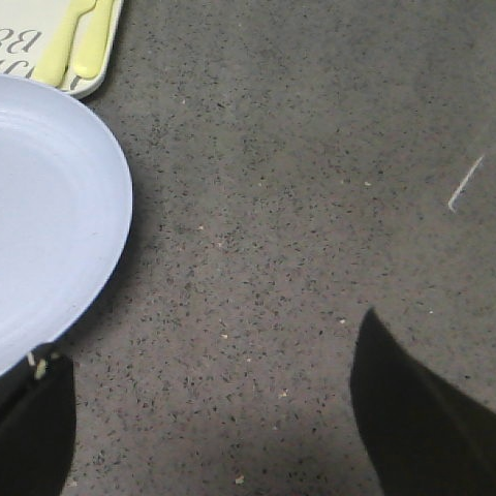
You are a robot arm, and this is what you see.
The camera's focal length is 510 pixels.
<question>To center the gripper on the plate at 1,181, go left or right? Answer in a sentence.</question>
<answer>That's left.</answer>
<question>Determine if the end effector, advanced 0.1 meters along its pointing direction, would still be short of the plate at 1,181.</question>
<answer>Yes.</answer>
